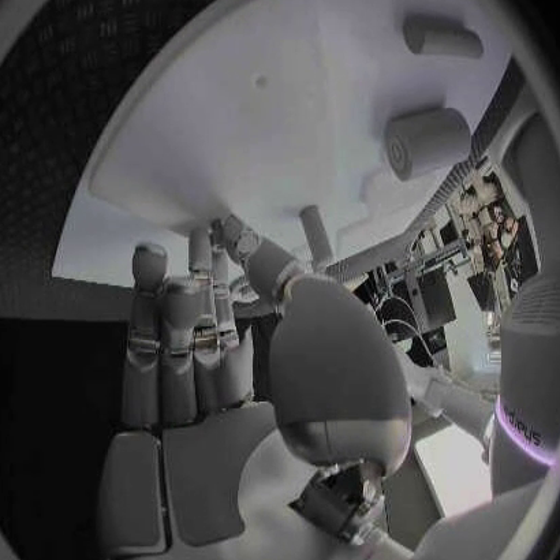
the board at (205, 123) distance from viewpoint: 6.0 centimetres
distance point (133, 227) to the board at (205, 123): 8.1 centimetres
less depth (point (344, 252) vs point (338, 142)): point (338, 142)
camera-nearest of point (321, 112) and point (362, 137): point (321, 112)
camera-to-point (291, 141) distance: 8.5 centimetres
estimated depth of point (165, 406): 6.8 centimetres
point (133, 227) depth value: 9.7 centimetres
